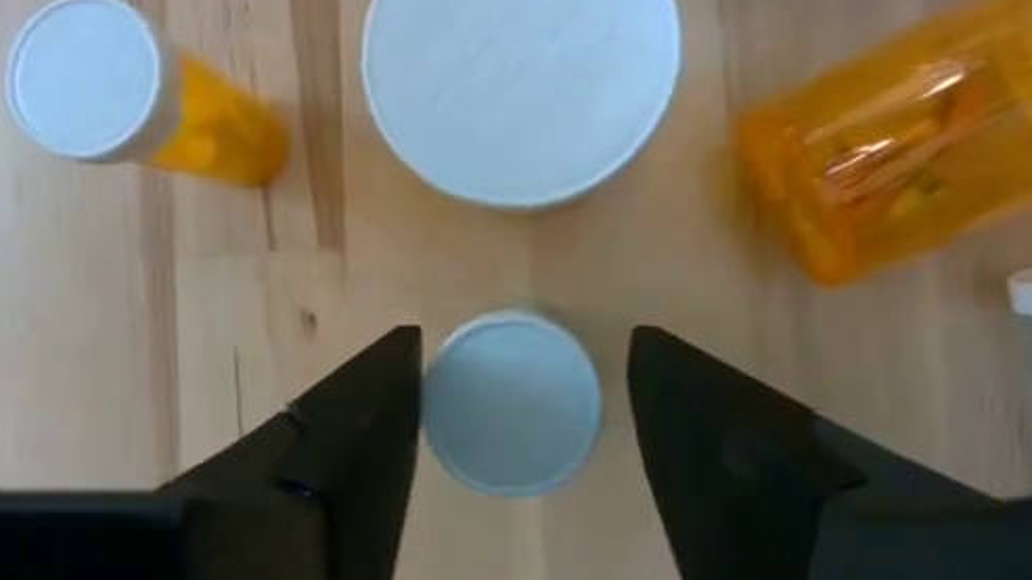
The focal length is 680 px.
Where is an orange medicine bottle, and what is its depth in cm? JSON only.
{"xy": [976, 118], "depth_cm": 11.7}
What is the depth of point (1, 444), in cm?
16.8
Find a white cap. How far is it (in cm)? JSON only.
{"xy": [91, 68], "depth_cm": 10.5}
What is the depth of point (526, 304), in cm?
15.7
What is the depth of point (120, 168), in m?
0.17
